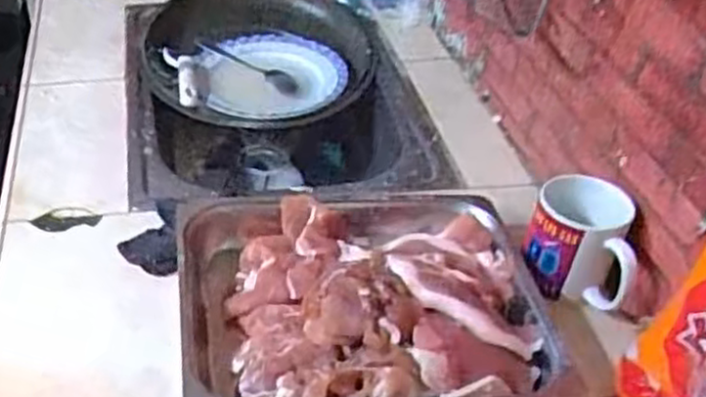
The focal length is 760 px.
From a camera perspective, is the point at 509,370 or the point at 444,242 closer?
the point at 509,370

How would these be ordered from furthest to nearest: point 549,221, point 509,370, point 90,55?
point 90,55 > point 549,221 > point 509,370

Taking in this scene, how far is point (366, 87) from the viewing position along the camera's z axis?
112.9 centimetres

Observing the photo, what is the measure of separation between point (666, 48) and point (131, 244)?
0.522 meters

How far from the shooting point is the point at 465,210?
796mm

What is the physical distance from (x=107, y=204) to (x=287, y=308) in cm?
27.6

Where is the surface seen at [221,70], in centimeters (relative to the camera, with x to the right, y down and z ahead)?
(-19.4, -18.6, 111.9)

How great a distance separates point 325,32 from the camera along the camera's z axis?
1233 mm

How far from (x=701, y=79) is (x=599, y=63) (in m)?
0.152

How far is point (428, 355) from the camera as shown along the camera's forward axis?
23.94 inches

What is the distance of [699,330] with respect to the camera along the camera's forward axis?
0.561m

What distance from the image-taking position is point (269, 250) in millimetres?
720

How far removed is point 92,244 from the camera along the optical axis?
76.4 cm

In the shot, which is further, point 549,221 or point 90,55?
point 90,55

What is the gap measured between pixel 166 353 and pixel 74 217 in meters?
0.226

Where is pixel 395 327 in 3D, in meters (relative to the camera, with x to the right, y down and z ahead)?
(0.033, 0.104, 0.620)

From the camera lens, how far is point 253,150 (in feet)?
3.805

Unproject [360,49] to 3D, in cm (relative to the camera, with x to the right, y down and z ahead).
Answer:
(0.6, -22.2, 118.7)

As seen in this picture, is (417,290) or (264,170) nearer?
(417,290)

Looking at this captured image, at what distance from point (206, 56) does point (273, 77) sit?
0.106 meters

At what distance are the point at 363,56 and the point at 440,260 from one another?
1.790 ft

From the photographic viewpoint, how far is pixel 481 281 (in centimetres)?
71.6

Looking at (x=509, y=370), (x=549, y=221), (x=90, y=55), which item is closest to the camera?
(x=509, y=370)
